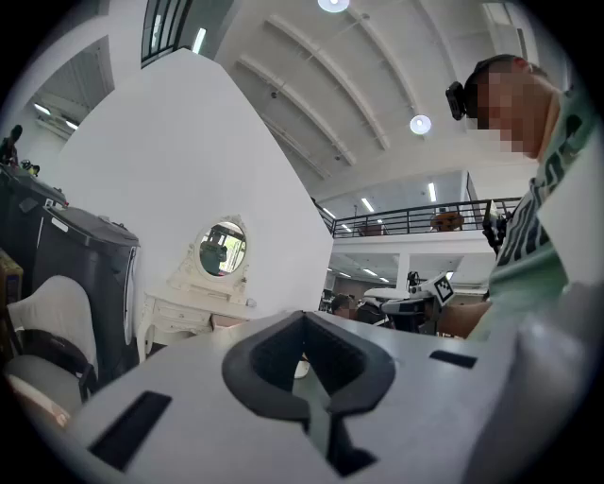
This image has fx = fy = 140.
From where the picture was taken, the spot at pixel <388, 144> is about 16.1 ft away.
Straight-line distance, the spot at pixel <388, 144> to the spot at pixel <419, 185>: 7.5 ft.
Looking through the camera, the spot at pixel <174, 198> is about 3.4 ft away.
The spot at pixel <295, 161> and the spot at pixel <331, 164> are 6.2 ft apart.
The distance from the camera to the spot at pixel <331, 164> is 22.4 ft.
The spot at pixel <320, 151> is at a depth of 20.8 ft.
